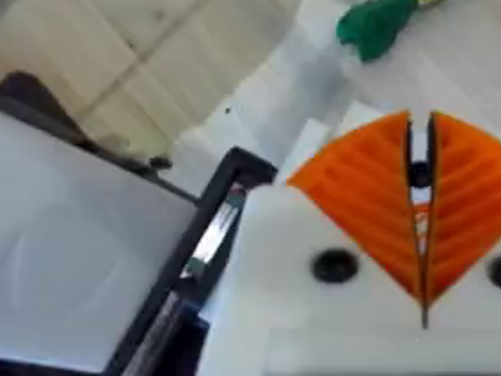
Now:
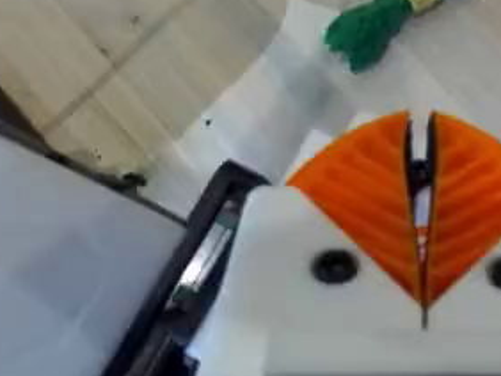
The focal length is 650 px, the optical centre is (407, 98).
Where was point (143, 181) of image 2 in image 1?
[168, 164]
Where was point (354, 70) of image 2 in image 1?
[363, 60]
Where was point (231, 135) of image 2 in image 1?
[249, 122]
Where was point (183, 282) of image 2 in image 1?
[196, 255]
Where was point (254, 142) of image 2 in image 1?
[270, 129]
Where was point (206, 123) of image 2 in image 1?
[226, 111]
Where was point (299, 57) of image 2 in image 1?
[312, 49]
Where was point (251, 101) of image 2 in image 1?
[267, 92]
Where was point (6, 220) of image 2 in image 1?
[41, 199]
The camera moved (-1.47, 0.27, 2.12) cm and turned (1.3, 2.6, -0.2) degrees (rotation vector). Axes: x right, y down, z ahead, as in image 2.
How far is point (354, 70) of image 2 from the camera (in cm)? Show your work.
In image 1: (363, 60)
Lens distortion: small
Without the rotation = (363, 60) rotated by (-1.3, -2.6, 0.2) degrees = (333, 74)
Shift in x = 333 − 354 = -21 px
Pixels from centre = 333 − 407 = -74 px
Depth = (focal length × move right − pixels from centre × move ahead) / shift = (650 × (-1.47) − (-74) × 2.12) / (-21) = (-955.5 − (-156.88)) / (-21) = -798.62 / (-21) = 38.0 cm
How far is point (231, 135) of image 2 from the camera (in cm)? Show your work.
In image 1: (249, 122)
Lens distortion: small
Without the rotation = (249, 122) rotated by (-1.3, -2.6, 0.2) degrees = (217, 137)
Shift in x = 217 − 231 = -14 px
Pixels from centre = 217 − 407 = -190 px
Depth = (focal length × move right − pixels from centre × move ahead) / shift = (650 × (-1.47) − (-190) × 2.12) / (-14) = (-955.5 − (-402.8)) / (-14) = -552.7 / (-14) = 39.5 cm
